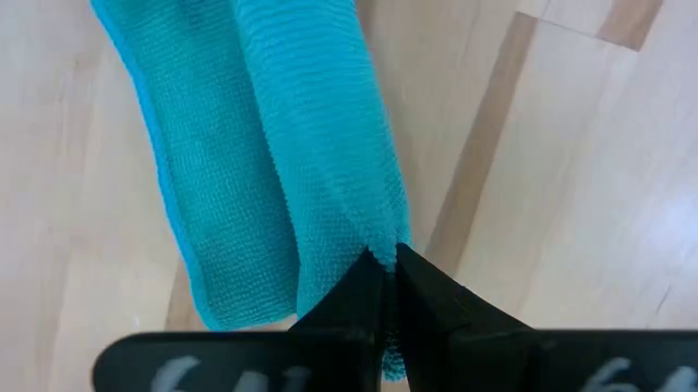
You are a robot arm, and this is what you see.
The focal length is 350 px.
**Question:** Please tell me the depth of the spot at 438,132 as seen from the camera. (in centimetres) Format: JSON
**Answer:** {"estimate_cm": 12.3}

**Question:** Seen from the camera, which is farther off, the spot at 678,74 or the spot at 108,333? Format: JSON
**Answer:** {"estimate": "spot at 108,333"}

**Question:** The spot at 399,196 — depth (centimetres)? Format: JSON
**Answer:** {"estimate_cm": 10.8}

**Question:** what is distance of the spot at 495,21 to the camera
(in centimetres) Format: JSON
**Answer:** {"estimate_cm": 11.4}

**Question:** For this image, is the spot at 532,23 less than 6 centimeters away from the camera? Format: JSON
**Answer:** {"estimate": false}

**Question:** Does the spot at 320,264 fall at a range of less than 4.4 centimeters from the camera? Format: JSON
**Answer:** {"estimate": false}

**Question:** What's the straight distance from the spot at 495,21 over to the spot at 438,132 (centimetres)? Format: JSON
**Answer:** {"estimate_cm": 3.9}

